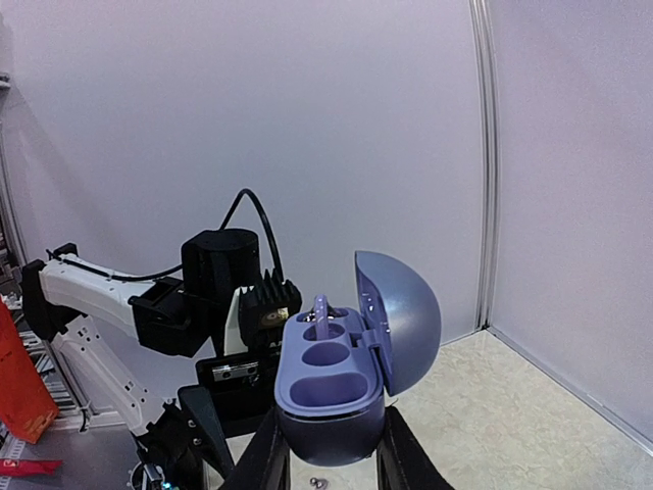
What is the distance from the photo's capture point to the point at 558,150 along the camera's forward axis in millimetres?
557

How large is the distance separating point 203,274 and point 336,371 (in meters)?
0.236

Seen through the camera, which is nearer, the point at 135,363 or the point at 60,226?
the point at 60,226

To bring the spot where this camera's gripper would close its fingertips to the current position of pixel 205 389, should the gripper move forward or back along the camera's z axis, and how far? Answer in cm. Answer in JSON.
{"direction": "forward", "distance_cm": 11.9}

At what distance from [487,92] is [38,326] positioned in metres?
0.948

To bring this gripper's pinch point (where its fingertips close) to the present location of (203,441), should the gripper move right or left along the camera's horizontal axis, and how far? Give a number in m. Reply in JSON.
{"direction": "left", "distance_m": 0.089}

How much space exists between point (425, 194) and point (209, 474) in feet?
2.283

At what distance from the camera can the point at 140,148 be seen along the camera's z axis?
53.0 cm

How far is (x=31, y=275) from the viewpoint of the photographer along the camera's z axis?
1.092ft

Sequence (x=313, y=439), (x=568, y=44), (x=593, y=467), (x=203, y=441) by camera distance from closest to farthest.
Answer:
1. (x=313, y=439)
2. (x=203, y=441)
3. (x=593, y=467)
4. (x=568, y=44)

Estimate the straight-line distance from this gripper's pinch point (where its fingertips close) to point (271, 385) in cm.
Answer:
16.8

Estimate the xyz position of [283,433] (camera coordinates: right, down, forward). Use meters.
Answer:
(-0.011, 0.047, 0.077)

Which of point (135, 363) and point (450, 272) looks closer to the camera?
point (135, 363)

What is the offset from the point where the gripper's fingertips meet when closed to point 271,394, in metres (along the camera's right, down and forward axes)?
(-0.044, 0.063, 0.156)

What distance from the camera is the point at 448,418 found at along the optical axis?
570 millimetres

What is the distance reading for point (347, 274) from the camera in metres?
0.717

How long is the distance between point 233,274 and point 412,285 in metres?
0.222

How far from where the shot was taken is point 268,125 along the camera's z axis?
0.589 m

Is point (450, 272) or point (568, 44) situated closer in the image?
point (568, 44)

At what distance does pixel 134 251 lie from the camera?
1.881 feet

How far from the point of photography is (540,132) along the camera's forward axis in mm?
589

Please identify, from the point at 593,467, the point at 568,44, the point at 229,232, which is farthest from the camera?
the point at 568,44

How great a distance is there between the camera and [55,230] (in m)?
0.513

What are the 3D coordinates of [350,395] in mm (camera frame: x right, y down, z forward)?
(5, 36, 77)

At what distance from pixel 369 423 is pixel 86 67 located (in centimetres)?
67.6

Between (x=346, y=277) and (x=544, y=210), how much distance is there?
0.444 meters

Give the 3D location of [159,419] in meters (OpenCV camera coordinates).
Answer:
(-0.251, 0.262, 0.433)
